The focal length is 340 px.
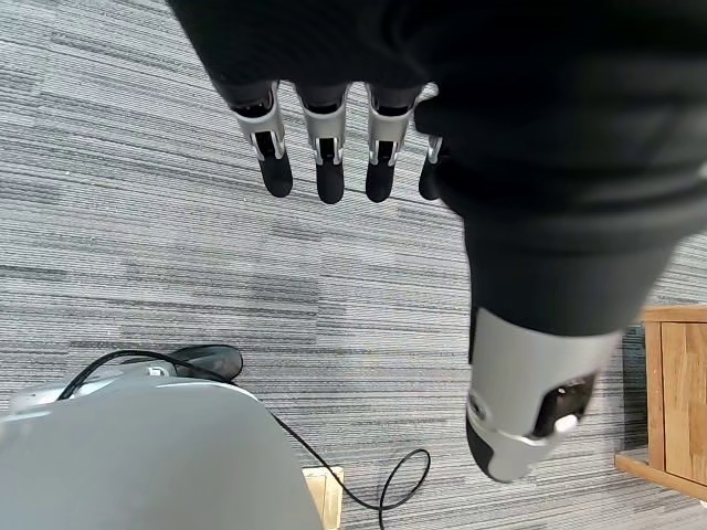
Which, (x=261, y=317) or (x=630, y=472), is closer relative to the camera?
(x=261, y=317)

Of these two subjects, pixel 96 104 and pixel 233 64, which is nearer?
pixel 233 64

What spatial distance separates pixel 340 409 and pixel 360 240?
1.029 feet

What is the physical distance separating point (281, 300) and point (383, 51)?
57.2cm

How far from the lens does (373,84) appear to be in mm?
86

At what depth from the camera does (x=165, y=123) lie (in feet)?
1.907

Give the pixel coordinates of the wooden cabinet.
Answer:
(675, 385)

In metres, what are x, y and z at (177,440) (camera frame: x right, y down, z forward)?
(-0.089, 0.077, 0.168)

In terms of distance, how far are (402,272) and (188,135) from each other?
1.496 ft

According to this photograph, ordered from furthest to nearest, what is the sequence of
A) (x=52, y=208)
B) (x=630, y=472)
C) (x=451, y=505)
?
1. (x=630, y=472)
2. (x=451, y=505)
3. (x=52, y=208)

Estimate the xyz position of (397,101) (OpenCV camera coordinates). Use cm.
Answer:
(1.3, -6.2, 11.5)

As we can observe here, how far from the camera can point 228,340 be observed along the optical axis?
1.922 feet

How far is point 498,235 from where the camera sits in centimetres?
7.3

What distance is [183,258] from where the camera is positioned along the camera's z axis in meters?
0.573

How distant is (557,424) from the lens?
11.4cm

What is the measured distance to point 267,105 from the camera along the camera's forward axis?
110mm

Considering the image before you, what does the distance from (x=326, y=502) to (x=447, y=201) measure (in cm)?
65.6

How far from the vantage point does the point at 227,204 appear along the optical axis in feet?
1.980
